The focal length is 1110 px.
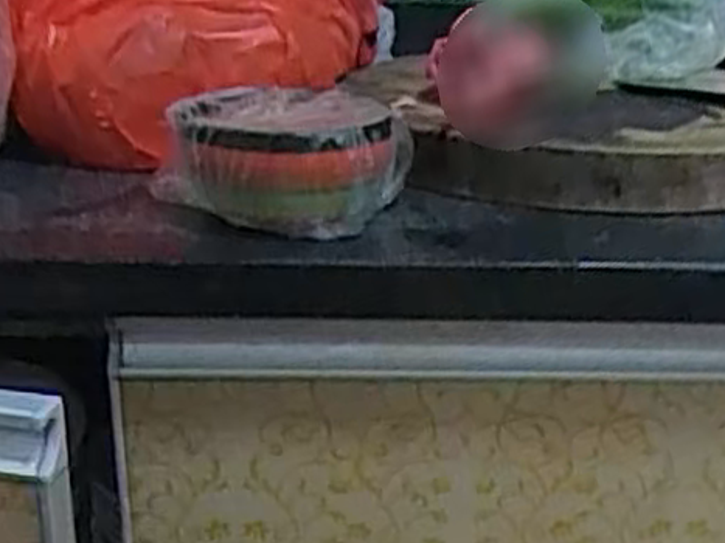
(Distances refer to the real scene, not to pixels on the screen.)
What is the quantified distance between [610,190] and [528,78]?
194 millimetres

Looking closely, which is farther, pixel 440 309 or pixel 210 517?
pixel 210 517

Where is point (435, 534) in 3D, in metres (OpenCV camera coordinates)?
(0.043, 0.156, 0.648)

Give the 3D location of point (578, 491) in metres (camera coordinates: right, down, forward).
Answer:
(0.126, 0.128, 0.635)

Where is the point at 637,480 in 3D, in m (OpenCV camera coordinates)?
(0.160, 0.122, 0.633)

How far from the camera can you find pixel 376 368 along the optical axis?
0.612 meters

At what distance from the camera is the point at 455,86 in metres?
0.780

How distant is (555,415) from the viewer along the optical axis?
0.618 meters

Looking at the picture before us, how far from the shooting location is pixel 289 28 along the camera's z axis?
29.15 inches

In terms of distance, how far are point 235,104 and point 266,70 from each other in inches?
4.58

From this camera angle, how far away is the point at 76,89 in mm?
734

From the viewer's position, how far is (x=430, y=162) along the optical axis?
2.148 ft

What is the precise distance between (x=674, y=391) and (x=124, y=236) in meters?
0.318

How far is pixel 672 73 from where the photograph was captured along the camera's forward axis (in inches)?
31.85

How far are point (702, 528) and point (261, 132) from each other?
1.133 ft

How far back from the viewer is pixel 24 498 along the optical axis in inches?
20.97

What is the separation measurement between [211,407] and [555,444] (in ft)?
0.640

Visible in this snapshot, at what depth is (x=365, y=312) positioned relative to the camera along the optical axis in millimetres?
596

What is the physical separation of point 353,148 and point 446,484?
20.5cm
